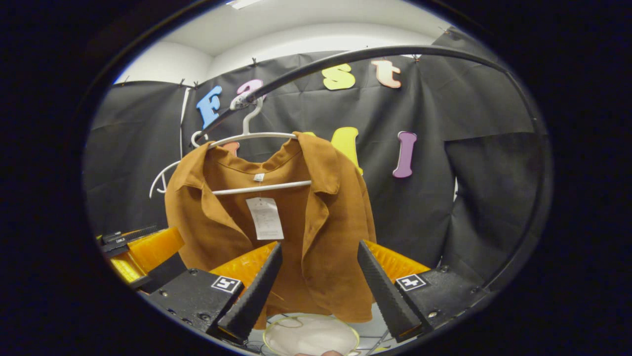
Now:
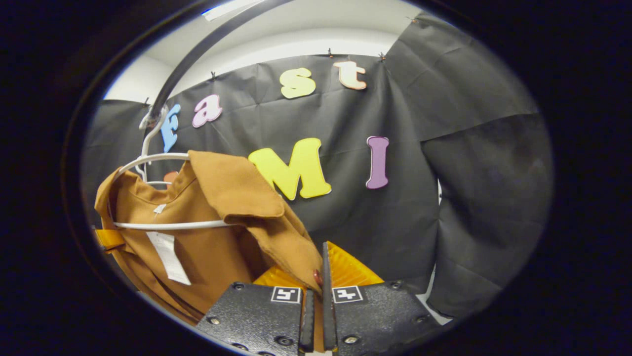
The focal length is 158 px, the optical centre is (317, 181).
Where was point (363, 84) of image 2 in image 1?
[398, 83]
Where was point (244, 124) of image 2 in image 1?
[287, 109]
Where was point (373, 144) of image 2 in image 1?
[403, 138]
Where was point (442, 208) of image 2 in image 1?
[456, 204]
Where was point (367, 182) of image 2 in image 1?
[394, 171]
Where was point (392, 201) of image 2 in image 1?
[413, 191]
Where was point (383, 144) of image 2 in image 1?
[411, 139]
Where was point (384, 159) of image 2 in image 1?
[411, 153]
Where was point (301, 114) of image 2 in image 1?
[341, 105]
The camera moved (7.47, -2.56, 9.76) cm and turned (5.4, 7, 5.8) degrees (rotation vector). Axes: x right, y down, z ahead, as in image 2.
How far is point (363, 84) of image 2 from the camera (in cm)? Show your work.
In image 1: (398, 83)
Lens distortion: too large to triangulate
Estimated depth ≈ 77.3 cm
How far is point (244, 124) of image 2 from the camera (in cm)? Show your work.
In image 1: (287, 109)
Lens distortion: too large to triangulate
Estimated depth ≈ 70.4 cm
